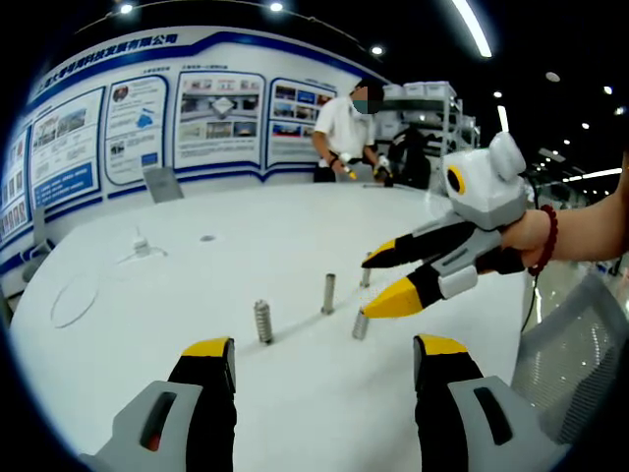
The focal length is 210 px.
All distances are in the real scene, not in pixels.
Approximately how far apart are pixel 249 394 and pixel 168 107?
2.255 metres

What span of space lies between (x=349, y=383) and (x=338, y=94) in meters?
3.101

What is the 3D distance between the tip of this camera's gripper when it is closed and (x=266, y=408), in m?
0.107

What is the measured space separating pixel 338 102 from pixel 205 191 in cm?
152.5

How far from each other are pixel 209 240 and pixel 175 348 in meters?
0.311

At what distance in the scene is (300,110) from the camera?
2.158 meters

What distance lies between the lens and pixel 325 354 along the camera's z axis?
8.03 inches

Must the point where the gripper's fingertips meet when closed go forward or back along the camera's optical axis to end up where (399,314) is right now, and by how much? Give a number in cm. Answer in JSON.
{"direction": "forward", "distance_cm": 4.0}

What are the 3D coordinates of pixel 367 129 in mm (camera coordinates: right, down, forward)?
(368, -896, 1471)

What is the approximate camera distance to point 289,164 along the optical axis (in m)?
2.381

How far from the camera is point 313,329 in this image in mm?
237

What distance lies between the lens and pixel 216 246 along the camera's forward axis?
41.7 centimetres

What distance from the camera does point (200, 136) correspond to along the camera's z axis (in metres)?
1.610

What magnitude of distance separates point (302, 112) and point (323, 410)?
105.43 inches

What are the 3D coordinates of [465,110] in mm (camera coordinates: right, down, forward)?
(2997, -2716, 2913)

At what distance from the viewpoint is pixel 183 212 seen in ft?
2.070

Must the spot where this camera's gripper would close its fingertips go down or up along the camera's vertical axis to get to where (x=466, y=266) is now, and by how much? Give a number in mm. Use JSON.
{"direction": "up", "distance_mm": 39}

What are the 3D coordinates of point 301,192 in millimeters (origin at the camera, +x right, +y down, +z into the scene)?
(-98, -243, 1010)

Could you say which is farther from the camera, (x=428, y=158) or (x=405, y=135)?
(x=428, y=158)

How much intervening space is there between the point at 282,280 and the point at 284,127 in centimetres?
230.6

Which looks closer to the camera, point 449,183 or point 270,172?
point 449,183

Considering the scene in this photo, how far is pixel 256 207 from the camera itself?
2.330 feet

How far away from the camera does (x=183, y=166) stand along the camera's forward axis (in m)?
1.621

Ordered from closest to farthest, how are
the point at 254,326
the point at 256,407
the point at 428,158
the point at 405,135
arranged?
the point at 256,407 < the point at 254,326 < the point at 405,135 < the point at 428,158

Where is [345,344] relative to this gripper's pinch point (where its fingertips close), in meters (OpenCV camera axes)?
(0.024, 0.060, 0.102)

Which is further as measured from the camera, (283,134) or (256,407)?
(283,134)

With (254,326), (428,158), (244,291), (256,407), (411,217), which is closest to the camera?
(256,407)
